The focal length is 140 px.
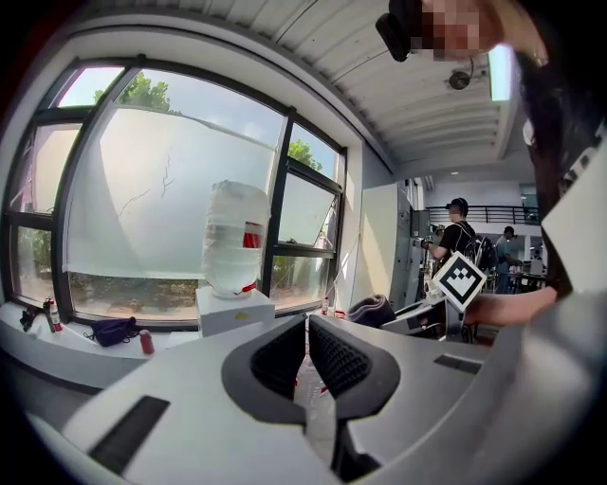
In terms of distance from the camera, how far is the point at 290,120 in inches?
48.15

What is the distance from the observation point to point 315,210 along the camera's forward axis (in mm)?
1589

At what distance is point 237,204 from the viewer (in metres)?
0.502

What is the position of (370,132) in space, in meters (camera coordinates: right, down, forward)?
(0.887, -1.534, 1.564)

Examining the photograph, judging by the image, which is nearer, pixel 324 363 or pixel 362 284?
pixel 324 363

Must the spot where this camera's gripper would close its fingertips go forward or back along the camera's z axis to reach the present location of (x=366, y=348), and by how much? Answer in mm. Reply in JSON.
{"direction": "back", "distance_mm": 50}

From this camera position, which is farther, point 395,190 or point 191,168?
point 395,190

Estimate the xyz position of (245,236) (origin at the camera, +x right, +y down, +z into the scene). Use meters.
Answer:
(-0.227, -0.030, 0.519)

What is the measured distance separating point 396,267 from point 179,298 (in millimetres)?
1943

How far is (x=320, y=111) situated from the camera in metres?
1.249

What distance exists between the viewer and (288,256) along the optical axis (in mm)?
1342

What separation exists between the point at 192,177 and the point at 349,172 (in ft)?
5.717

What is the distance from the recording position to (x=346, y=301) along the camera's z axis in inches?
62.69

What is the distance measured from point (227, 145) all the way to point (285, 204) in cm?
72.8

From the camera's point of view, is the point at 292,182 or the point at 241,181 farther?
the point at 292,182

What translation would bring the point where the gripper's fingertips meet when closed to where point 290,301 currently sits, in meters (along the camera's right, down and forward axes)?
(-0.167, 0.581, 1.401)

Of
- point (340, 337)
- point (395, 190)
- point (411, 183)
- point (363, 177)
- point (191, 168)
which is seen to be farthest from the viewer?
point (411, 183)

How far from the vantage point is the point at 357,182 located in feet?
5.423

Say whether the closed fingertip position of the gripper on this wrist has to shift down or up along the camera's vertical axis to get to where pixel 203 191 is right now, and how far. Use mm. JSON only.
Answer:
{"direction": "up", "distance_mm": 445}

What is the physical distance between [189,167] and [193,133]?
11.96 inches

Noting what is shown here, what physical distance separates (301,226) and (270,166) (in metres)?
0.667

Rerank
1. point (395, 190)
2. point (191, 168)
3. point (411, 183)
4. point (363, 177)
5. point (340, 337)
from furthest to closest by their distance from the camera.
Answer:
point (411, 183) > point (363, 177) > point (395, 190) > point (191, 168) > point (340, 337)

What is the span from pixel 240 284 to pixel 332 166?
1.892 metres

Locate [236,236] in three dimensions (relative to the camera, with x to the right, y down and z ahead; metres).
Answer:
(-0.254, -0.029, 0.501)

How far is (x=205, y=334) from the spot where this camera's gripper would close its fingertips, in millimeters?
524

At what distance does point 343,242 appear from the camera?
5.673ft

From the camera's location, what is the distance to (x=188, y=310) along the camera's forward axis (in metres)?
0.886
